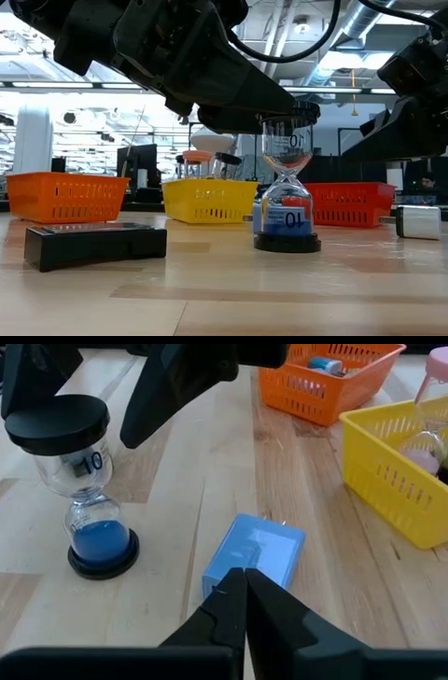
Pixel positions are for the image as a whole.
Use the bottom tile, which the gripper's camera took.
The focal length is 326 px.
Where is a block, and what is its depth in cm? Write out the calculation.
Location: (255, 554)
Edges: (216, 553), (292, 575)
Size in the image = sqrt((292 - 216)^2 + (575 - 553)^2) = 79 px
Real size: about 4.4 cm
Distance from the camera = focal length * real size / size in the image = 326 * 4.4 / 79 = 18.2 cm
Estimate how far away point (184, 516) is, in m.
0.247
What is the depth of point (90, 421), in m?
0.148
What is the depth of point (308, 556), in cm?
21.9
